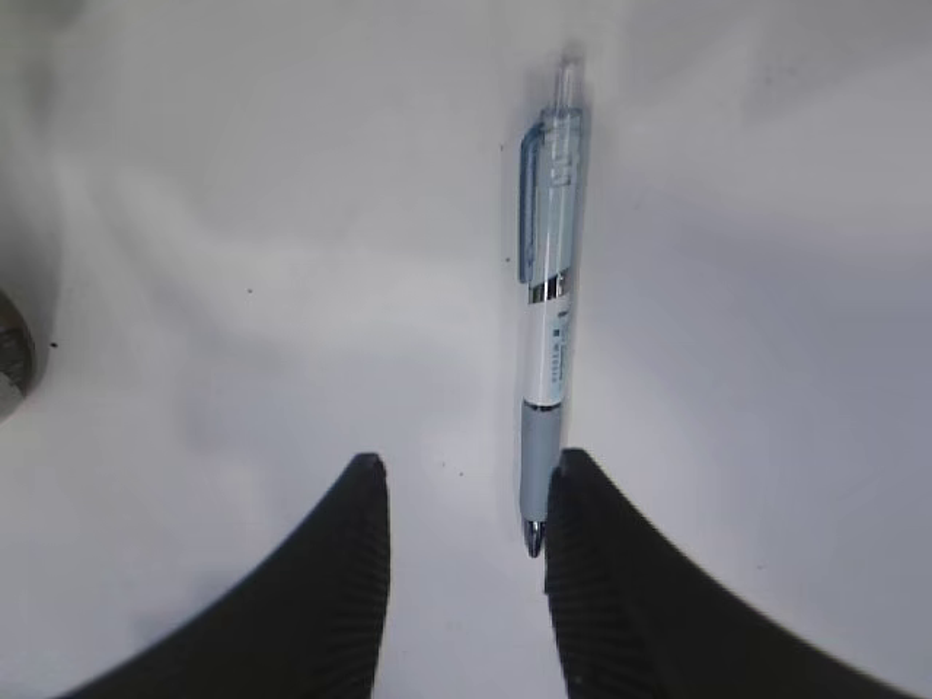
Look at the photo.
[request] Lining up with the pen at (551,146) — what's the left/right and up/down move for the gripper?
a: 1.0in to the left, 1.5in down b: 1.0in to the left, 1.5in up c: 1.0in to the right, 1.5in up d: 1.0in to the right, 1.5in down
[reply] c: 1.0in to the right, 1.5in up
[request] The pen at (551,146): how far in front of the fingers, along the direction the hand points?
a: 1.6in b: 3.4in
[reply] b: 3.4in
